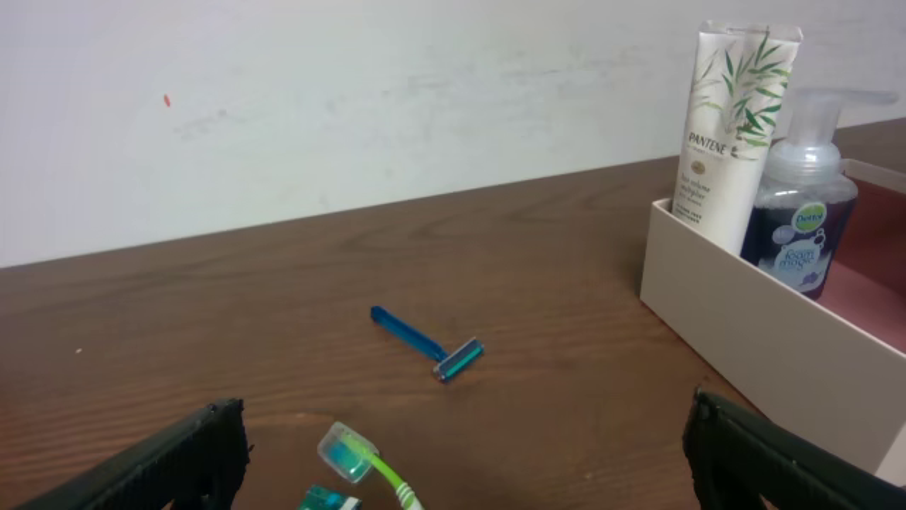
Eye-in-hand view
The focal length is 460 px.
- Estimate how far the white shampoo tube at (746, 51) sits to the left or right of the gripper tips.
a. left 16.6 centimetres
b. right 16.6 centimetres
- b. right 16.6 centimetres
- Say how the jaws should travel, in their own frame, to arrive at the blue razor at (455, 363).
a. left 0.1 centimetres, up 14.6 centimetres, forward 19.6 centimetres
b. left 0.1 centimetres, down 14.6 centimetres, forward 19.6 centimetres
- b. left 0.1 centimetres, down 14.6 centimetres, forward 19.6 centimetres
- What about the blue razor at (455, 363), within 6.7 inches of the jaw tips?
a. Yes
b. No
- b. No
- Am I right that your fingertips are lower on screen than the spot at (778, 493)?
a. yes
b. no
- b. no
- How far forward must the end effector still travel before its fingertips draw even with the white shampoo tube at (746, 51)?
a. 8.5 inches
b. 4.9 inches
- a. 8.5 inches
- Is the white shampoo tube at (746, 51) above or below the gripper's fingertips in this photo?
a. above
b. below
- a. above
